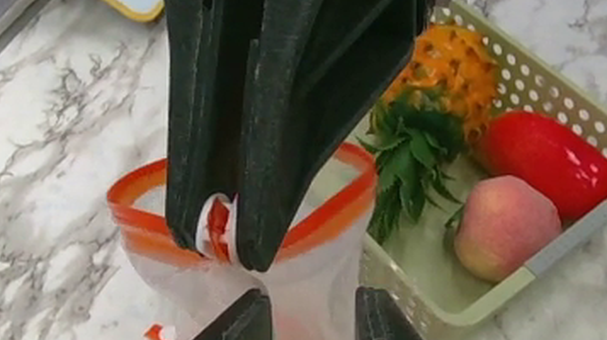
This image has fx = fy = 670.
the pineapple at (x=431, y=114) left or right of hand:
right
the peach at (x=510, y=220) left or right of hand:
right
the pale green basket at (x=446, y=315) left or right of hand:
right
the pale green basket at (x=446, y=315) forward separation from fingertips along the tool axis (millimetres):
125
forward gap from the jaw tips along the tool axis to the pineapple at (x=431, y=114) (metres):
0.28
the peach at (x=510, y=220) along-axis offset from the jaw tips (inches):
8
